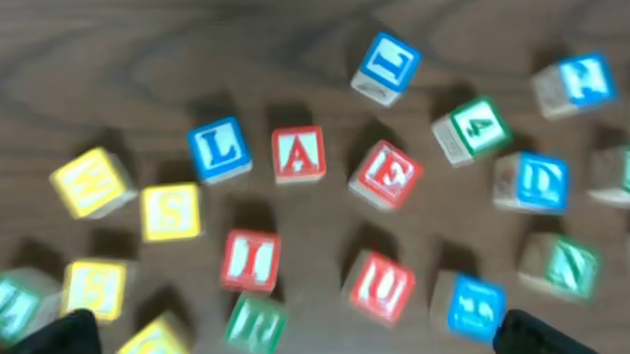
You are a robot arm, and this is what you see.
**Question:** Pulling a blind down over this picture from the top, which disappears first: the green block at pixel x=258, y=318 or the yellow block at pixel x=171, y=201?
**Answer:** the yellow block

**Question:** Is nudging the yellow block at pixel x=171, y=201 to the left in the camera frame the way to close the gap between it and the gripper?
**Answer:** no

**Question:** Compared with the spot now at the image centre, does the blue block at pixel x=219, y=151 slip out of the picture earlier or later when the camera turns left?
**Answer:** later

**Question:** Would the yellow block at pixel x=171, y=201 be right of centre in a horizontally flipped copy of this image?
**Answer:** yes

